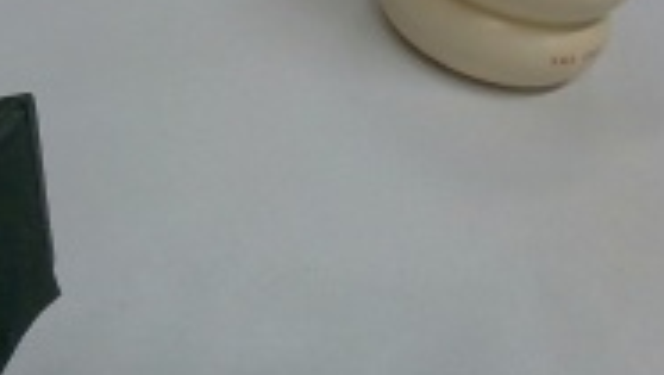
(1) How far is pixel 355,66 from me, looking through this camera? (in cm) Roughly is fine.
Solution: Roughly 30 centimetres.
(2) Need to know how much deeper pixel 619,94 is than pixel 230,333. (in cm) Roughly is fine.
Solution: Roughly 12 centimetres.
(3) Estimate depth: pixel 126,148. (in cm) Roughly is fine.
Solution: Roughly 24 centimetres.
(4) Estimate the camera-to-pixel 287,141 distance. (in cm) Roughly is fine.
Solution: Roughly 26 centimetres.
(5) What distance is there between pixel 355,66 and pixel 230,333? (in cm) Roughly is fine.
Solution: Roughly 13 centimetres.
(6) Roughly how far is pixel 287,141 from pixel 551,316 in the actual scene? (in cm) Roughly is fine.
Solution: Roughly 10 centimetres.
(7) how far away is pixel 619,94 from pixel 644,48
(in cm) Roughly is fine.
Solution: Roughly 5 centimetres.
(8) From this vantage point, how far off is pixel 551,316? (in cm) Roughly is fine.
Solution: Roughly 24 centimetres.
